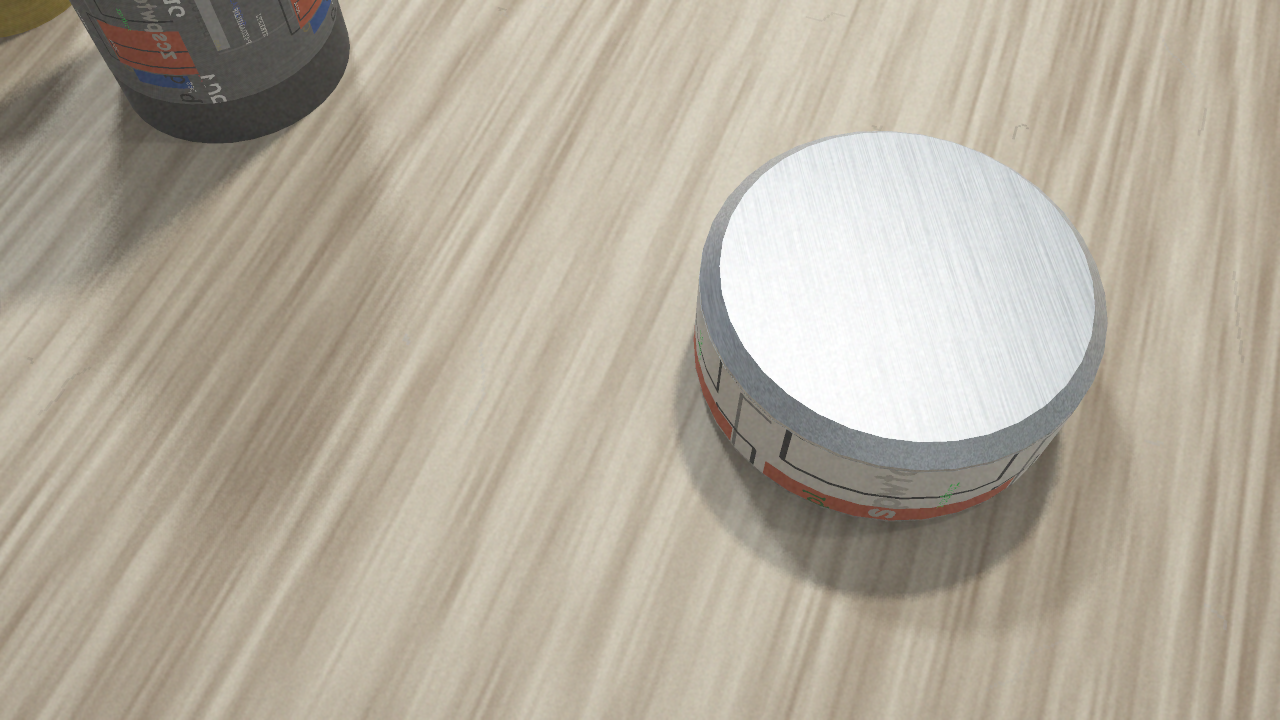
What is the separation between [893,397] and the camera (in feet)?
0.69

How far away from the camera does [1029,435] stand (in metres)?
0.21

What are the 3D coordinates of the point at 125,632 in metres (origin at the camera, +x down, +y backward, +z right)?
(0.056, -0.221, -0.106)

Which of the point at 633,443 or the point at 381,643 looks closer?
the point at 381,643

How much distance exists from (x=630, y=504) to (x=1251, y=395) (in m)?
0.15

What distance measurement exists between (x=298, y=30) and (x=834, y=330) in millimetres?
157

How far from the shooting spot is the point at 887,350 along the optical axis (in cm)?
21.4

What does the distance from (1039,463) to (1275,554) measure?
51mm

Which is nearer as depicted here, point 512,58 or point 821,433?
point 821,433

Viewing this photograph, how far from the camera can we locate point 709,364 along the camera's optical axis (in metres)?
0.23

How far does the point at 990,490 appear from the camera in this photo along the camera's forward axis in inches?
8.83

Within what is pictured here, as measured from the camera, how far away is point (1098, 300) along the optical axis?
0.22m

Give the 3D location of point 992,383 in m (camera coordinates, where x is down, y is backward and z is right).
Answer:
(0.005, -0.210, 0.069)

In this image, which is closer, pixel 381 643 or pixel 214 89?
pixel 381 643

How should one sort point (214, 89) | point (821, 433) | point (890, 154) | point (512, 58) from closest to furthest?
point (821, 433)
point (890, 154)
point (214, 89)
point (512, 58)

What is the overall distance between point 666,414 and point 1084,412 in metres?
0.10

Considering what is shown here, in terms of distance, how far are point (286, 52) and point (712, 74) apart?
0.369 feet

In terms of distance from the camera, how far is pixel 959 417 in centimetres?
20.7

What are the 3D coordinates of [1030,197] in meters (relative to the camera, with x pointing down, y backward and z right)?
(-0.035, -0.233, 0.085)

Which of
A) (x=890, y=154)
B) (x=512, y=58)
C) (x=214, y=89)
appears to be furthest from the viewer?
(x=512, y=58)

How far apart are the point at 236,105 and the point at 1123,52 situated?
0.793ft

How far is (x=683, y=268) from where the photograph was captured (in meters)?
0.27

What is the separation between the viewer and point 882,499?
8.63 inches
